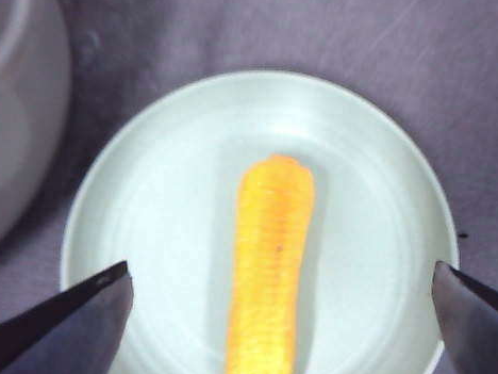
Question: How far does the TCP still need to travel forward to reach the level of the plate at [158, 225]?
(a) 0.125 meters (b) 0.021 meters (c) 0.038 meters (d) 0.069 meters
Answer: (a)

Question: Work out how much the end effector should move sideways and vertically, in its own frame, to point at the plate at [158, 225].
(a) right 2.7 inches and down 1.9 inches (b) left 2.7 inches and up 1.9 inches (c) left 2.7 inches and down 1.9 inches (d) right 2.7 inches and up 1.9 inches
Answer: (c)

